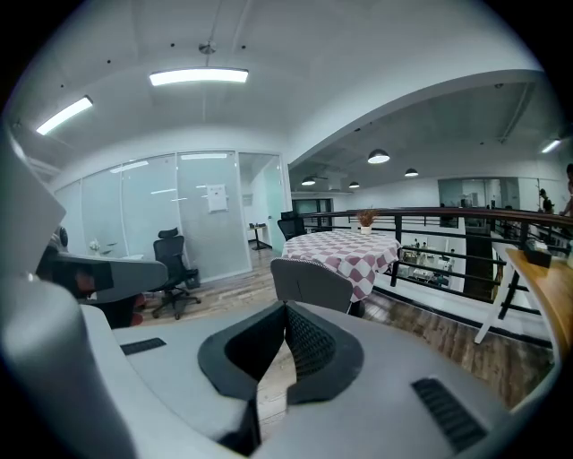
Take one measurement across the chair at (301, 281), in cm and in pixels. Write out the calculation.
Real span ≈ 39.5 cm
Edge pixels: (272, 276), (352, 291)
Span in pixels = √((352 - 272)² + (291 - 276)²) = 81 px
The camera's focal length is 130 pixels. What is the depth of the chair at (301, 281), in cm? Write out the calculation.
Distance from the camera = focal length · real span / span in pixels = 130 · 39.5 / 81 = 63.4 cm
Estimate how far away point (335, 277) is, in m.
0.534
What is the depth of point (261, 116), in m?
2.388
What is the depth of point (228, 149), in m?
2.178
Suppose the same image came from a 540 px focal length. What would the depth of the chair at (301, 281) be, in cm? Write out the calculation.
Distance from the camera = focal length · real span / span in pixels = 540 · 39.5 / 81 = 263.3 cm
